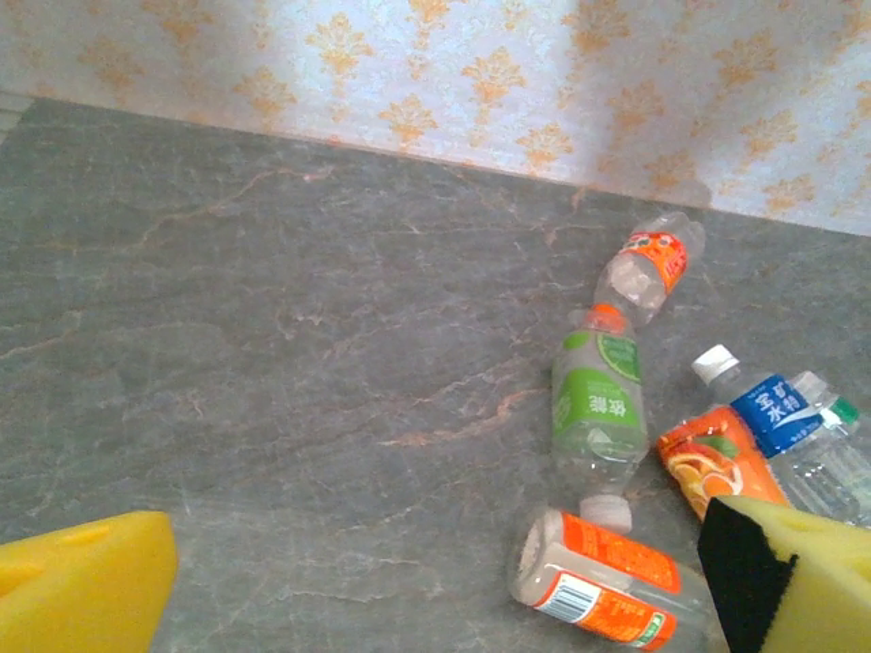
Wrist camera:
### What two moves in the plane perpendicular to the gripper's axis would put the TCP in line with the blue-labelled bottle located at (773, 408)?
24.7 centimetres right, 15.0 centimetres down

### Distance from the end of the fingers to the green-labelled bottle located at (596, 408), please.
approx. 29.5 centimetres

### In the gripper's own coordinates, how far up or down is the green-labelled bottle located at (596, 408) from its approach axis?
13.7 centimetres down

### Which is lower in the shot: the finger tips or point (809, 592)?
point (809, 592)

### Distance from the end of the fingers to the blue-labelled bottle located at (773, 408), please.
approx. 38.8 centimetres

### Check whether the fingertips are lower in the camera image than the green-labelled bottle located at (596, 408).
yes

